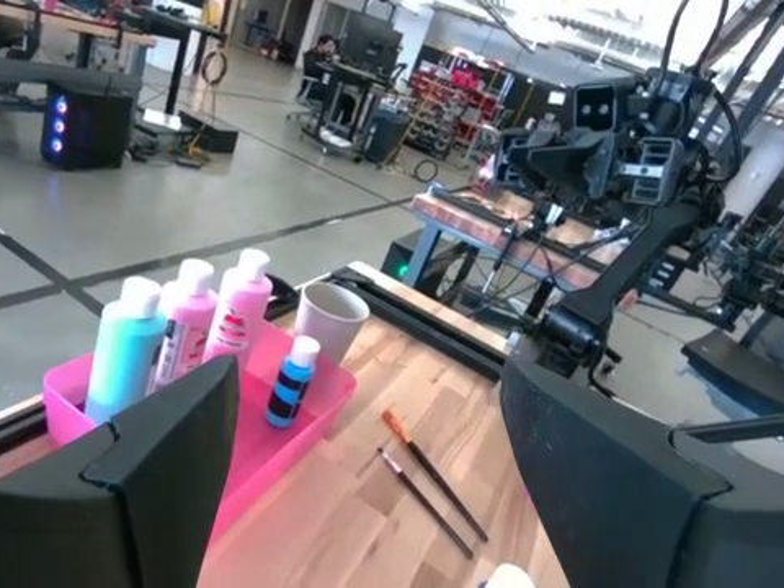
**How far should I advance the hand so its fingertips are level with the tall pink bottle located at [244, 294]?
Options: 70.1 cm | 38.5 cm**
38.5 cm

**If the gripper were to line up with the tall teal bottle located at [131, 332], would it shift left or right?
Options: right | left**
left

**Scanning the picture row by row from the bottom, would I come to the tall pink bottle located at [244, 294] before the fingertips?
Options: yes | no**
no

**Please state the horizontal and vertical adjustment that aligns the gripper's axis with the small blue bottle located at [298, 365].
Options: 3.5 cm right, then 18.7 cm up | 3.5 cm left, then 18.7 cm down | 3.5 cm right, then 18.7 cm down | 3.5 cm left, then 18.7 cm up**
3.5 cm left, then 18.7 cm down

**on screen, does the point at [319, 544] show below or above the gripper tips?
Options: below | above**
below

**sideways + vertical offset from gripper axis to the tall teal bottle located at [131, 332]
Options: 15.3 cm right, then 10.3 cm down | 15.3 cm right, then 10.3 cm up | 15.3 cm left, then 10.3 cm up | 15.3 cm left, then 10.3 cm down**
15.3 cm left, then 10.3 cm down

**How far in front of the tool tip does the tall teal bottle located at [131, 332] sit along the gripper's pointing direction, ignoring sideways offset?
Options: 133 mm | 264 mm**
264 mm

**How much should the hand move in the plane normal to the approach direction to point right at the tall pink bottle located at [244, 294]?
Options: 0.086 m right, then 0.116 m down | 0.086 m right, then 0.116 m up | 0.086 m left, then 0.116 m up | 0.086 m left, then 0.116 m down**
0.086 m left, then 0.116 m down

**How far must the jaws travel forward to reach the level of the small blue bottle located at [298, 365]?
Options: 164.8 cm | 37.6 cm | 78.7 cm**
37.6 cm

